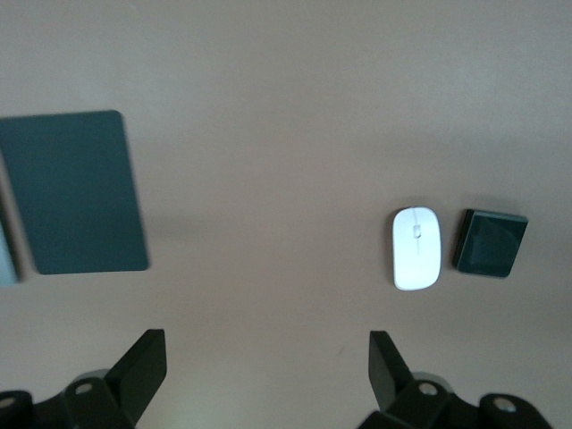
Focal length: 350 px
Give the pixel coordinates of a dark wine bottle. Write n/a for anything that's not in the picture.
n/a
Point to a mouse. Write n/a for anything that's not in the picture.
416,249
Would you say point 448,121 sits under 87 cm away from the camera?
yes
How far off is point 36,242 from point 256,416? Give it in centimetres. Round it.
41
